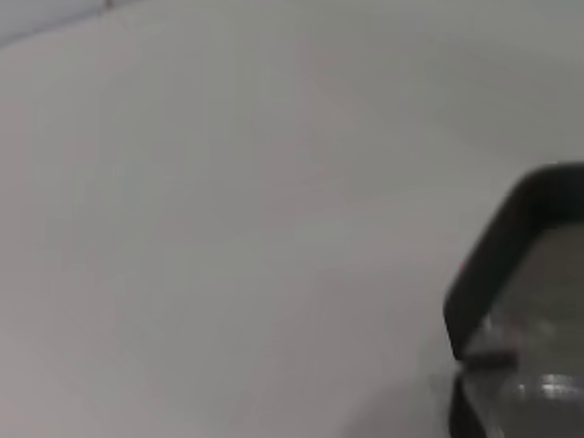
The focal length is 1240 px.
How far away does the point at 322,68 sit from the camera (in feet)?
1.626

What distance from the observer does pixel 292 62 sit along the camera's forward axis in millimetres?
495

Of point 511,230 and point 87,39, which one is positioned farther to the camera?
point 87,39

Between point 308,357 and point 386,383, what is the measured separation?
0.072 ft

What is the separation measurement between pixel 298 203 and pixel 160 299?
0.070 m

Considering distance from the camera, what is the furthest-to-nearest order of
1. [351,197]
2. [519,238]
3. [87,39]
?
[87,39], [351,197], [519,238]

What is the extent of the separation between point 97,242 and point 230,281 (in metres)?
0.041

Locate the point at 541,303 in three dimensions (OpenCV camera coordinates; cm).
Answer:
(5.9, 2.0, 29.1)

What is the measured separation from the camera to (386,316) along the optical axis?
35.2cm

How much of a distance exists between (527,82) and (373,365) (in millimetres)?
216

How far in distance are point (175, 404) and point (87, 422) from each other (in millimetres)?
21

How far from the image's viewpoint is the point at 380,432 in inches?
12.20

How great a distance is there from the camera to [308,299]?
35.5 cm

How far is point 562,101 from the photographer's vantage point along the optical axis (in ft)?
1.637

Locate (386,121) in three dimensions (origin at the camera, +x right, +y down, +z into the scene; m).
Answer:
(0.035, -0.036, 0.461)

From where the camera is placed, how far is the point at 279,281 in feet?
1.186

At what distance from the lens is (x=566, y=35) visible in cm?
56.5

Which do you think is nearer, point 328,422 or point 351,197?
point 328,422

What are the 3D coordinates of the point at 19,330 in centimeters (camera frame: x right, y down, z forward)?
(-6.9, 2.8, 32.9)

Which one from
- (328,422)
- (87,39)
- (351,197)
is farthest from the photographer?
(87,39)

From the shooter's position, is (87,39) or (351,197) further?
(87,39)

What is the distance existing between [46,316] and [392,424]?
0.095m

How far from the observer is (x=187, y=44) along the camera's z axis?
49.8cm
